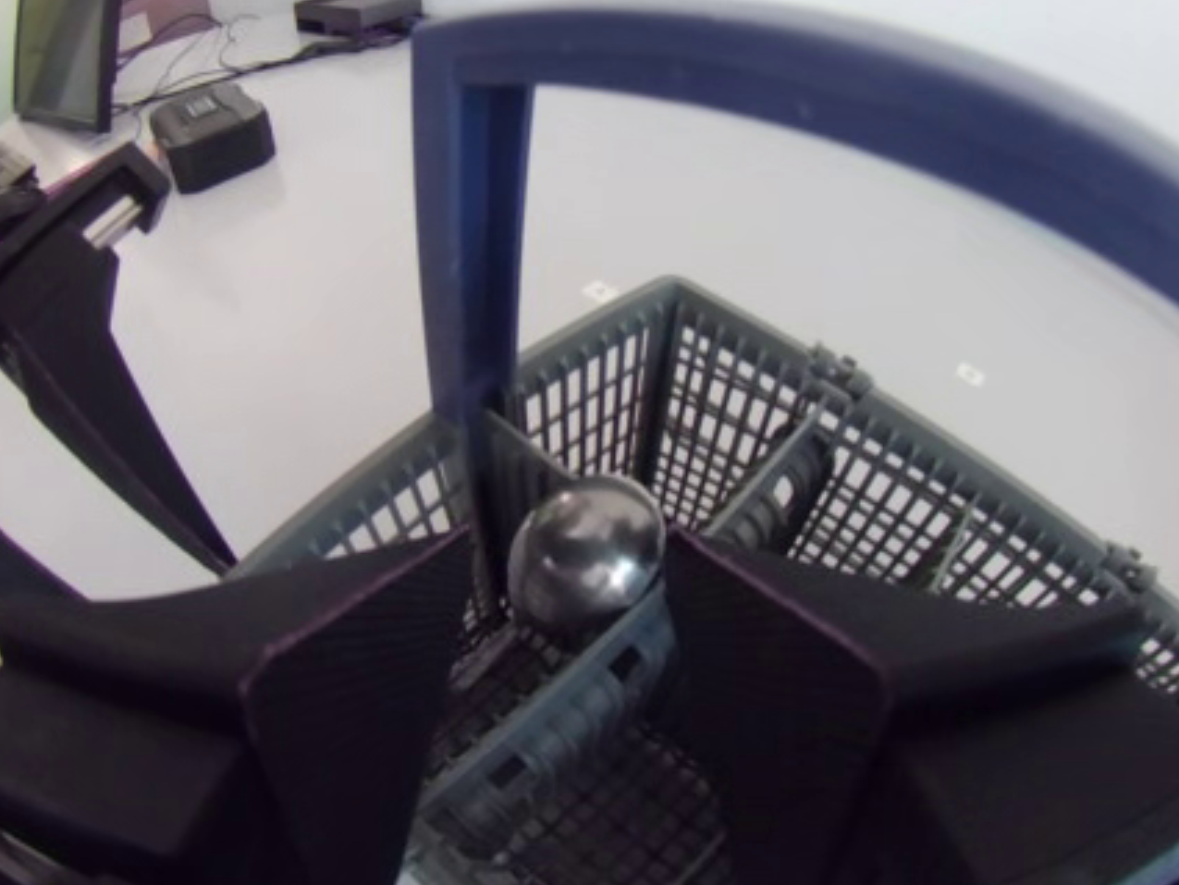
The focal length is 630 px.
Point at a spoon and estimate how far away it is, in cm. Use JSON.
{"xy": [581, 547], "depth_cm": 14.2}
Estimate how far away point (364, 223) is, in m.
0.429
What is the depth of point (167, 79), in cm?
78.8
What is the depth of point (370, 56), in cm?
74.7
